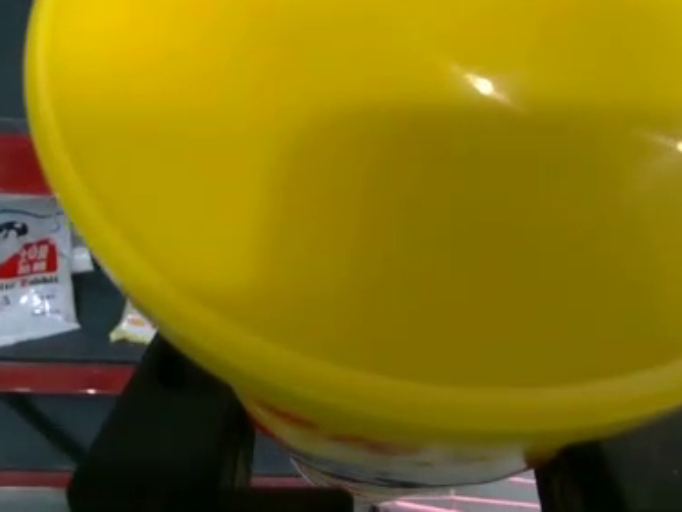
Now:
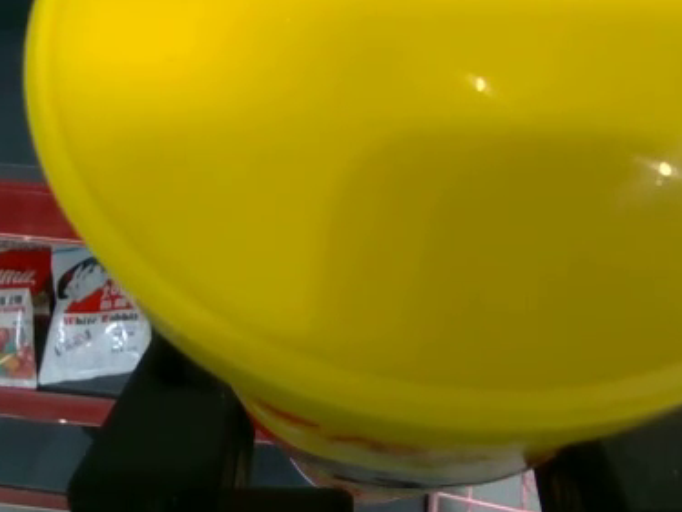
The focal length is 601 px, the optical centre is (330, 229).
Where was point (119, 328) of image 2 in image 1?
[39, 292]
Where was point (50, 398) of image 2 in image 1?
out of view
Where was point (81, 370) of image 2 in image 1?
[1, 336]
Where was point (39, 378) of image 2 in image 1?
out of view
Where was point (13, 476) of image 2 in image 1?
out of view
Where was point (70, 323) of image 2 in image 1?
out of view
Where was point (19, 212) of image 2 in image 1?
out of view
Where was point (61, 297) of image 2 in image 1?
out of view
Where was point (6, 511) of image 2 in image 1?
out of view
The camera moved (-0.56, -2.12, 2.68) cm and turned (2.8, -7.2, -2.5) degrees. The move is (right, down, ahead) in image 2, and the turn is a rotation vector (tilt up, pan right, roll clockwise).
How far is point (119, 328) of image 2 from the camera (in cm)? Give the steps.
Match in image 1: (39, 292)
Lens distortion: small
Without the rotation = (39, 292) rotated by (-2.8, 7.2, 2.5) degrees = (123, 307)
Parallax in y = 307 − 328 = -21 px
Pixels from centre = 307 − 229 = 78 px
Depth = (focal length × move down − pixels from centre × move ahead) / parallax = (601 × (-2.12) − 78 × 2.68) / (-21) = (-1274.12 − 209.04) / (-21) = -1483.16 / (-21) = 70.6 cm
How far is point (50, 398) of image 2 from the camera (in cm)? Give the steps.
Match in image 1: out of view, so can't triangulate
Estimated depth ≈ 70.8 cm
